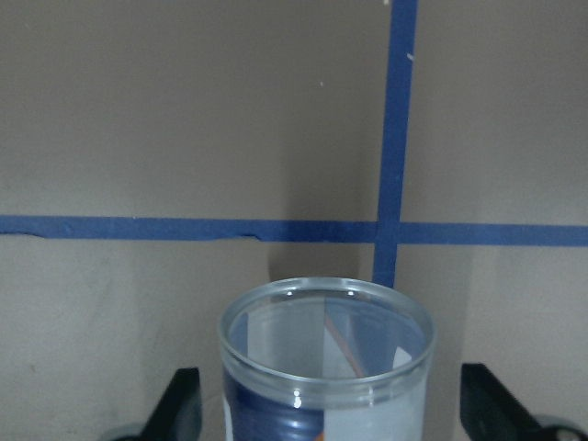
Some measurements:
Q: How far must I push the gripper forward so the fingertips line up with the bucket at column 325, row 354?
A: About 1.5 in.
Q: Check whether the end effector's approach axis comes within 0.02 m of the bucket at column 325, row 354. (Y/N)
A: Y.
